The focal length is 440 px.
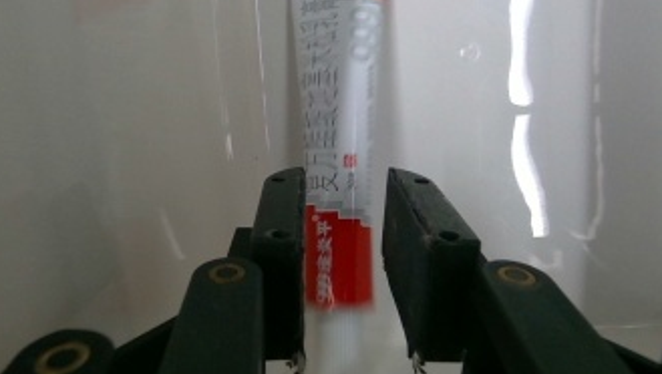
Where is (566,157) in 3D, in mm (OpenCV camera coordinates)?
(85, -11, 163)

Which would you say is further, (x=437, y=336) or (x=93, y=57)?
(x=93, y=57)

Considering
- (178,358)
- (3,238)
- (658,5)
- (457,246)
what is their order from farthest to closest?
(3,238), (658,5), (457,246), (178,358)

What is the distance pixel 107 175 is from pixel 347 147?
9.9 centimetres

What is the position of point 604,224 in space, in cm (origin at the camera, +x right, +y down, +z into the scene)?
(10.0, 1.3, 16.8)

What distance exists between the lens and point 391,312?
17.7 cm

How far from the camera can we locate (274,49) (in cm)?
16.1

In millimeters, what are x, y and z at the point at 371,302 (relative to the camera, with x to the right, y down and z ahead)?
(16, 46, 176)

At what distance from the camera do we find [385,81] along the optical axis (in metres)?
0.161

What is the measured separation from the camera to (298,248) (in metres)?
0.077

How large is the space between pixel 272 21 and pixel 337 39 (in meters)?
0.026

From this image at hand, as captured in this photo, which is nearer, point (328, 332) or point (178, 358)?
point (178, 358)

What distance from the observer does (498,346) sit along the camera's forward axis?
63 millimetres

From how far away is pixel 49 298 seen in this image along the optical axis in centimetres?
18.5

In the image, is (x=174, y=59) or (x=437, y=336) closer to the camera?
(x=437, y=336)

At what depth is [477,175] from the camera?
0.166m

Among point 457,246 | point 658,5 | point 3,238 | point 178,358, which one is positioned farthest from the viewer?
point 3,238

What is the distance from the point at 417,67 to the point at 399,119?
20mm

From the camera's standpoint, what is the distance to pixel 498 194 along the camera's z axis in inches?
6.58

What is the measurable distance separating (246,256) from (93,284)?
0.443 ft

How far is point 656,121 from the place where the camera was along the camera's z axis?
159 mm

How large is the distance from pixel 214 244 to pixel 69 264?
0.215 feet

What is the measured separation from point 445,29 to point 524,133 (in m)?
0.047
